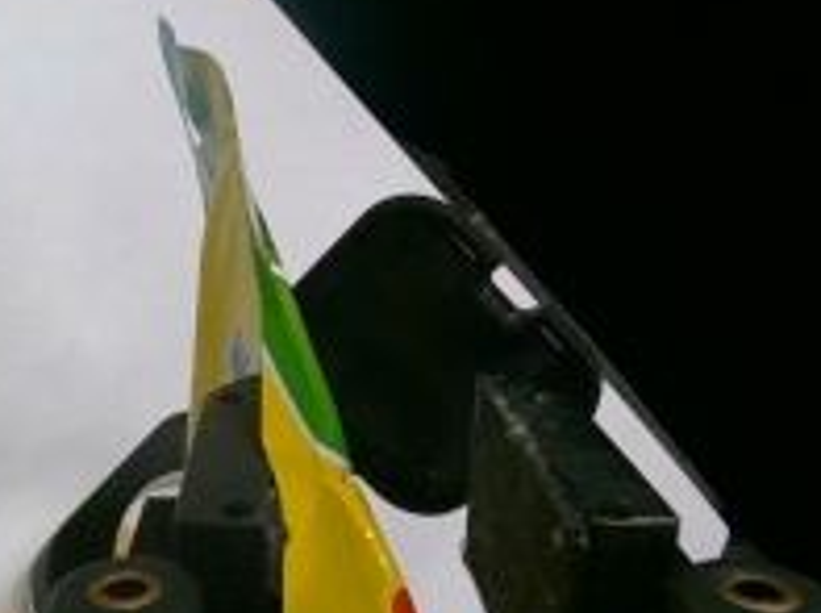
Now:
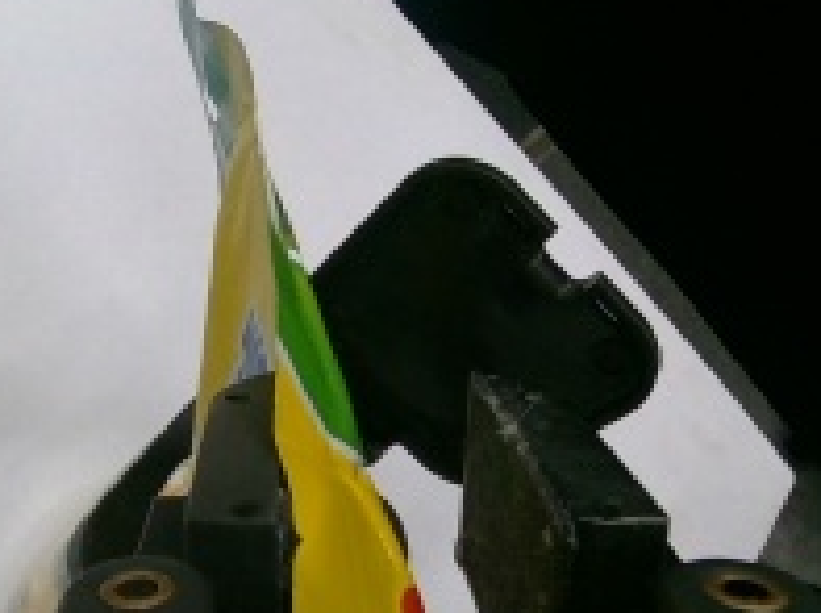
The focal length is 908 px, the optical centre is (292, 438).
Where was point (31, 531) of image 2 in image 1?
out of view
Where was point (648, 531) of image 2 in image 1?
on the gripper
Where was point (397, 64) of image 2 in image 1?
[347, 137]
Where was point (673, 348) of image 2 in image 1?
[610, 406]
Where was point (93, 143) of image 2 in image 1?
[57, 198]
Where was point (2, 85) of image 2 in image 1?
out of view
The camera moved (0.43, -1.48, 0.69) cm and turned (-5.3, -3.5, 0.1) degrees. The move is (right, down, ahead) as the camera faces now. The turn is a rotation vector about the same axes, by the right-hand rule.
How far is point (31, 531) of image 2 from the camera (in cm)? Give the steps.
Same point in image 1: out of view, so can't triangulate
Estimated depth: about 28.0 cm
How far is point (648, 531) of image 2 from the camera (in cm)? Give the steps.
Same point in image 1: it moves with the camera, so can't triangulate
Estimated depth: about 7.8 cm
